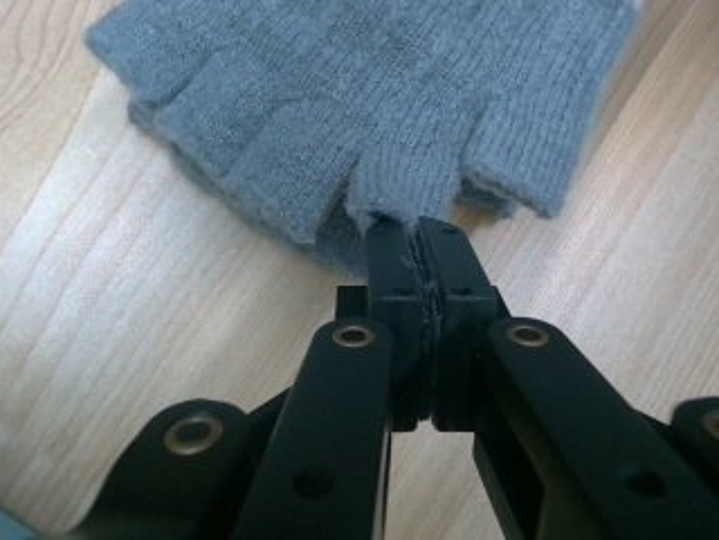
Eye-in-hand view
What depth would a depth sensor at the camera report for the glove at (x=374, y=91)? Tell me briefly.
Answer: 14.1 cm.
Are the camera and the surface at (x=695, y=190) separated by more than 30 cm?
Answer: Nope
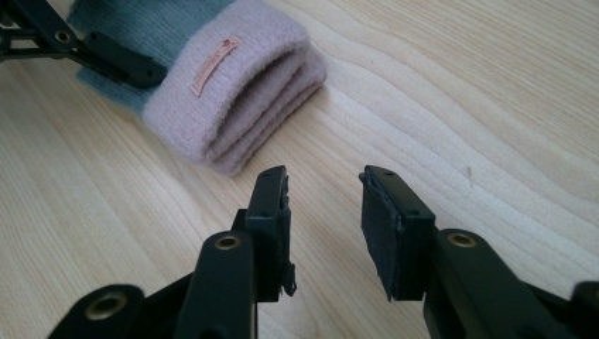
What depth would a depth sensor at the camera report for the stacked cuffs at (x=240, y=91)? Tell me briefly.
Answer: 13.4 cm.
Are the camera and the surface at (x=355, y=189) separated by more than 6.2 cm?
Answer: Yep
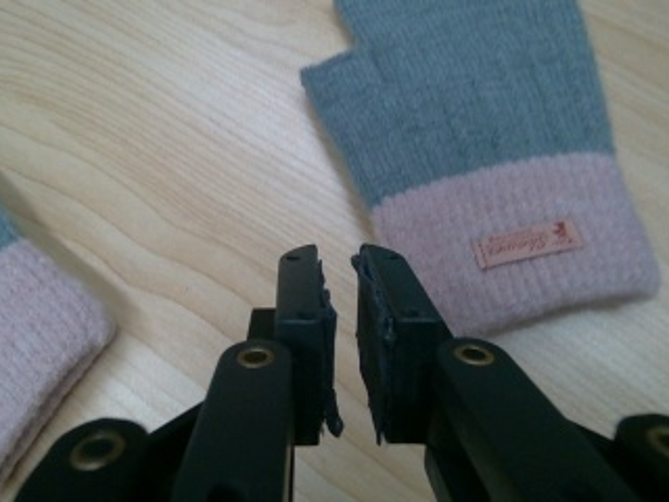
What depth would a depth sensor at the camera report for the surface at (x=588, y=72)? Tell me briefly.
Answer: 17.4 cm.
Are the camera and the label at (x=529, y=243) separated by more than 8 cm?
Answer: Yep
